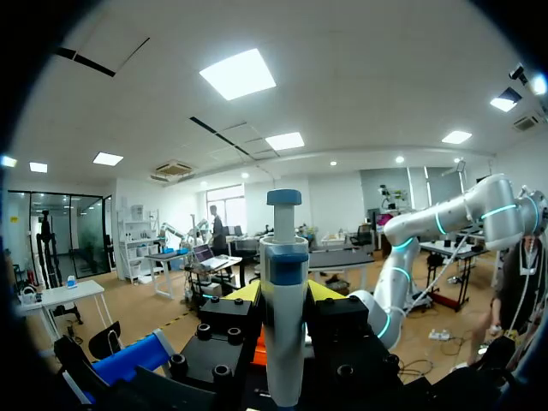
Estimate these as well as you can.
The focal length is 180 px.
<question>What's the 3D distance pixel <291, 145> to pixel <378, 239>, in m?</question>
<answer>3.380 metres</answer>
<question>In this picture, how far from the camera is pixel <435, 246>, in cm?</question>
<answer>176.2 centimetres</answer>
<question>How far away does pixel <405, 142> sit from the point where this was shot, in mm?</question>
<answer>3018 millimetres</answer>
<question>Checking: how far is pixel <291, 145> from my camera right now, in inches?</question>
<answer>128.8 inches</answer>
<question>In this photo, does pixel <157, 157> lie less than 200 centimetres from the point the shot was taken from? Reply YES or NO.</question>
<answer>NO</answer>
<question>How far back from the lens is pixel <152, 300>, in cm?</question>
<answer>226.3 centimetres</answer>
